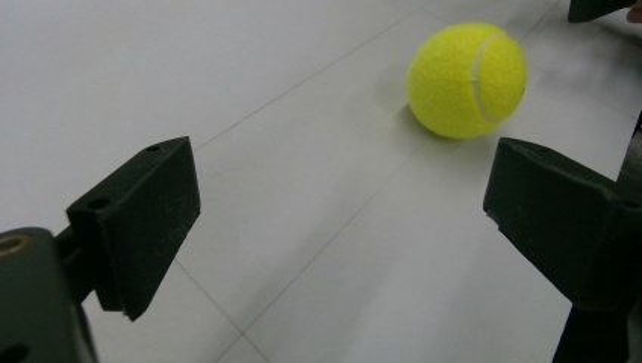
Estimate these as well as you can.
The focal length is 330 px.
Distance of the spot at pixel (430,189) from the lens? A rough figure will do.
Approximately 8 inches
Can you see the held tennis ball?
No
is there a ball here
Yes
